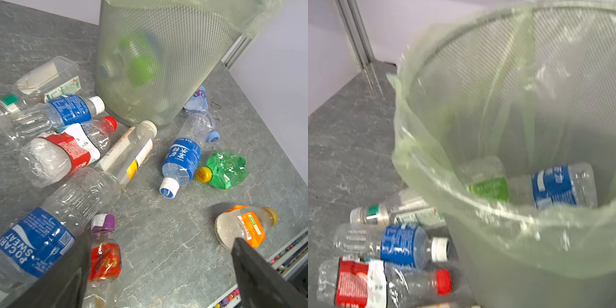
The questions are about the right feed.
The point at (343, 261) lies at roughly 46.4 centimeters from the camera.
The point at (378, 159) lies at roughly 69.2 centimeters from the camera.
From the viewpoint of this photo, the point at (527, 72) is 42.7 centimeters away.
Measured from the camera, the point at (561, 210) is 21.4 centimeters away.
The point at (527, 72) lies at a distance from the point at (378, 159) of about 36.5 centimeters.
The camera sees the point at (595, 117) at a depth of 43.4 centimeters.
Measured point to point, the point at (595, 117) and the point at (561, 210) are 25.0 centimeters apart.
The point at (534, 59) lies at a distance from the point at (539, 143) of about 10.7 centimeters.
